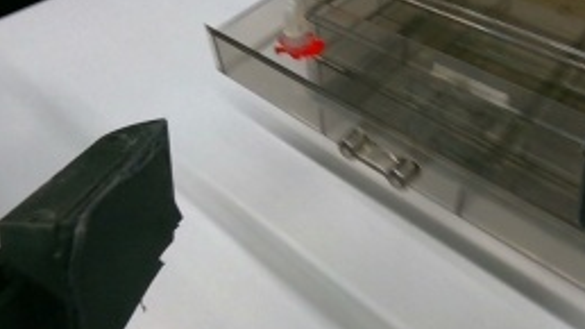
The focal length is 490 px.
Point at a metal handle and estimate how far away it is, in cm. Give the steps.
Position in the image: (377, 159)
Endpoints: (343, 136), (413, 178)
Apparent size = sqrt((413 - 343)**2 + (178 - 136)**2) = 82 px
True size ~ 3.5 cm
Distance from the camera = focal length * true size / apparent size = 490 * 3.5 / 82 = 20.9 cm
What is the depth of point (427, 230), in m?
0.271
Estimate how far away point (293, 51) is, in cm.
27.5
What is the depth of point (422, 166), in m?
0.190
